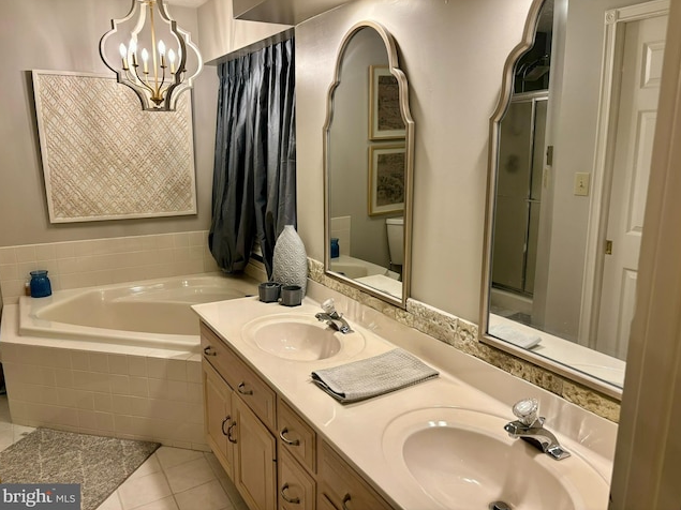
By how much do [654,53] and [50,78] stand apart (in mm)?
3199

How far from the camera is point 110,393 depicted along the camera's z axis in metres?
2.78

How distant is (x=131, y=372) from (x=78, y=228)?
122 cm

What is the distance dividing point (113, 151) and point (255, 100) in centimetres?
108

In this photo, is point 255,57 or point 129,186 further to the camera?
point 129,186

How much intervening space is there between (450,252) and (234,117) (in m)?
2.07

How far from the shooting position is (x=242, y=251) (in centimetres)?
343

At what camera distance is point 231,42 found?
3.04 meters

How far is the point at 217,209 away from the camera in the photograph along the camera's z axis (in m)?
3.57

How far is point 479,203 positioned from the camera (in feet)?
5.12

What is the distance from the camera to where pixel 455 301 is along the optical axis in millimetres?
1696

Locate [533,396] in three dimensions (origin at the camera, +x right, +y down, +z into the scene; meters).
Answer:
(0.51, 0.38, 1.42)

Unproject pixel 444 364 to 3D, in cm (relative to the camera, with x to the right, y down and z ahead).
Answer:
(33, 35, 171)

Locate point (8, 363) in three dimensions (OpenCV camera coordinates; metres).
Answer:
(-1.79, 0.59, 2.85)

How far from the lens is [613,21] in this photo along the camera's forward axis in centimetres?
119

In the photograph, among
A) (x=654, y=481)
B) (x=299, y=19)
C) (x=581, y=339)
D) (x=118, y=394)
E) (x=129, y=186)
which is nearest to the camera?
(x=654, y=481)

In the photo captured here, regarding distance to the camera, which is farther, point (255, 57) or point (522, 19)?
point (255, 57)

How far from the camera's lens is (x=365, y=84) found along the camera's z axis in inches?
79.2

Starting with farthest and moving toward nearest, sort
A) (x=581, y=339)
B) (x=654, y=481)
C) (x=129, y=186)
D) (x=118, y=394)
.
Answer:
(x=129, y=186)
(x=118, y=394)
(x=581, y=339)
(x=654, y=481)

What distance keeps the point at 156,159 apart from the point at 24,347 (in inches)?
56.0

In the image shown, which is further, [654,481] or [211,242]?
[211,242]

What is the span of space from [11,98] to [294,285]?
211 centimetres

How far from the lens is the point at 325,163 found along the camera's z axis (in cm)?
233
